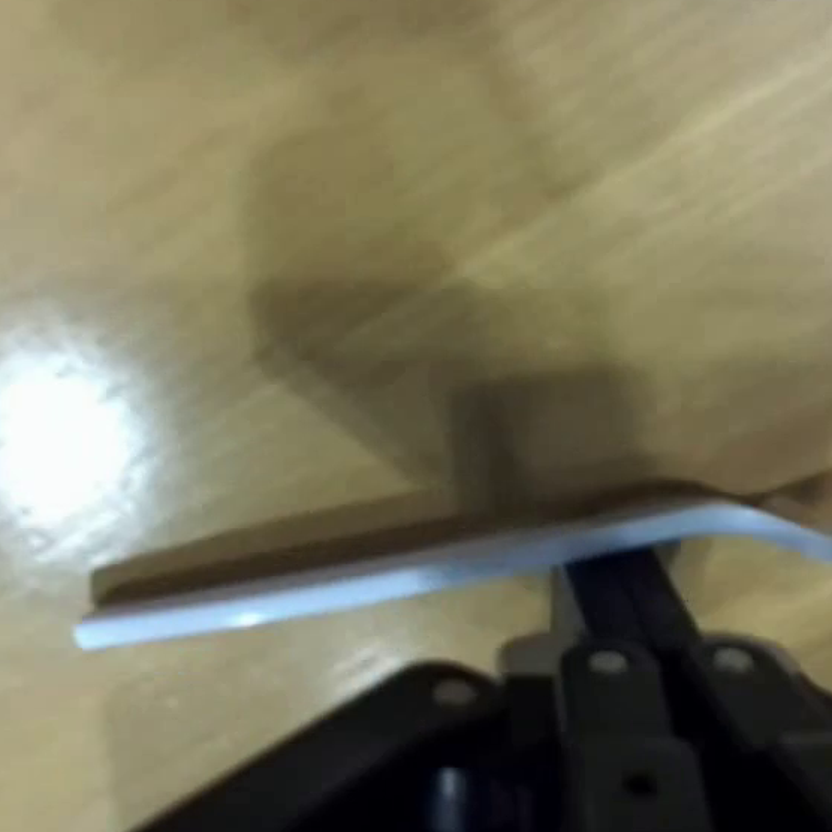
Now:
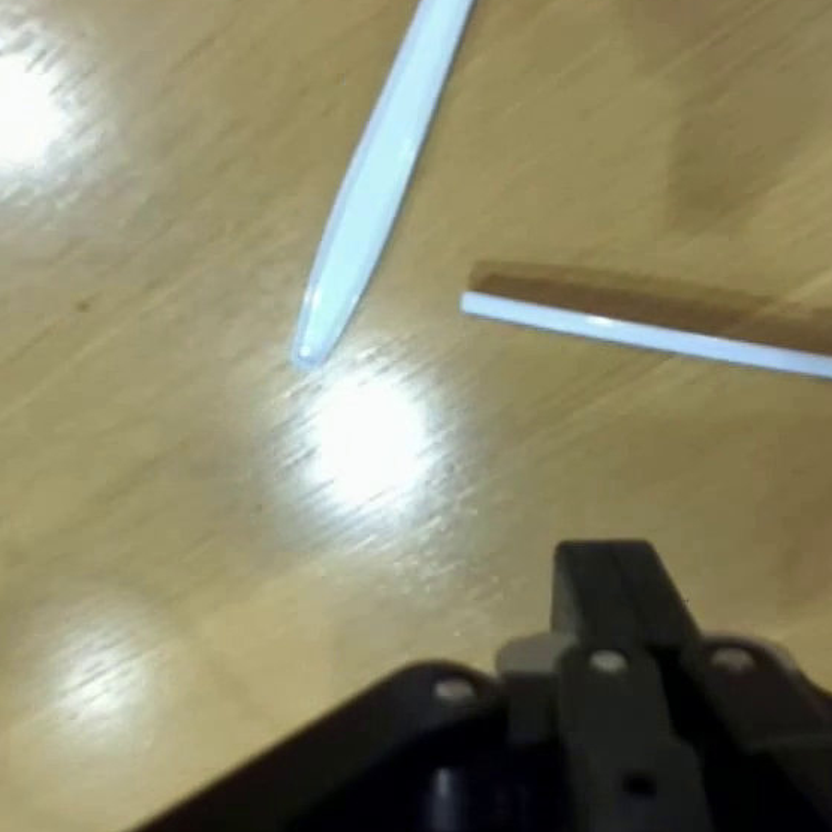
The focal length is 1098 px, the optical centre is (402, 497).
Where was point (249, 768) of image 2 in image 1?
on the gripper
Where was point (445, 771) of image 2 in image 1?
on the gripper
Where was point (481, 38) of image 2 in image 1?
out of view
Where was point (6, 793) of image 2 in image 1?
out of view
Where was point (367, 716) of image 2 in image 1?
on the gripper
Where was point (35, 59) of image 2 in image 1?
out of view
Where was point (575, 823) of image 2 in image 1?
on the gripper
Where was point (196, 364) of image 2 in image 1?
out of view
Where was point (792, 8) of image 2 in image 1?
out of view
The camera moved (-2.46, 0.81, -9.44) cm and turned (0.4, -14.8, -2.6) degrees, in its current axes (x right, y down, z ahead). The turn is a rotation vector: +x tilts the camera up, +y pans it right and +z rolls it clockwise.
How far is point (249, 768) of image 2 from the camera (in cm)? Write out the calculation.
Match in image 1: it moves with the camera, so can't triangulate
Depth: about 10.8 cm
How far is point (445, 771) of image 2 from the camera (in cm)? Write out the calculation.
Match in image 1: it moves with the camera, so can't triangulate
Depth: about 11.5 cm
